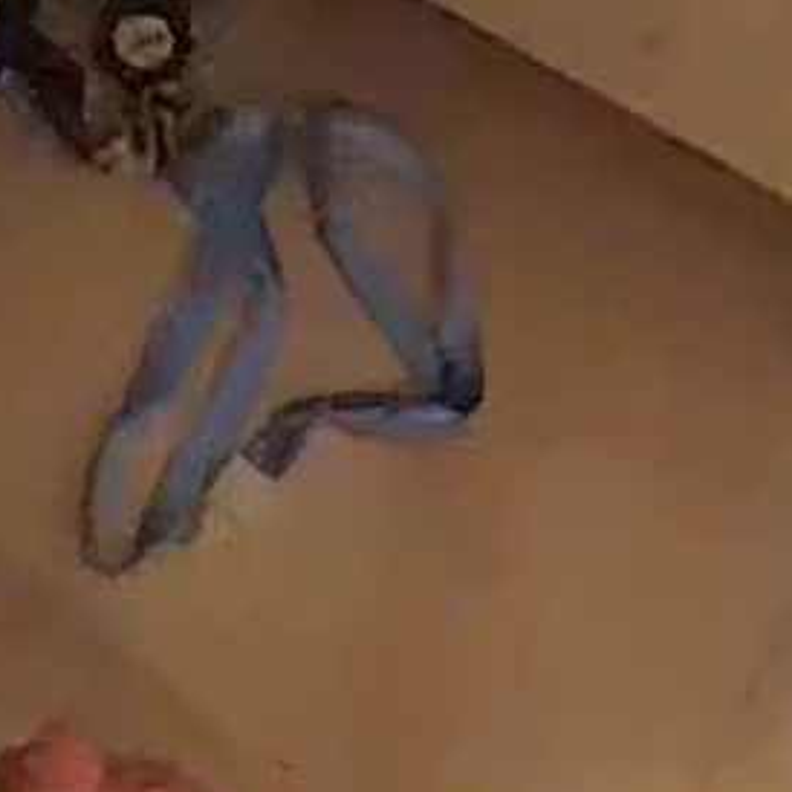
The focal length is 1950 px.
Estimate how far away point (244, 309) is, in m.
0.64
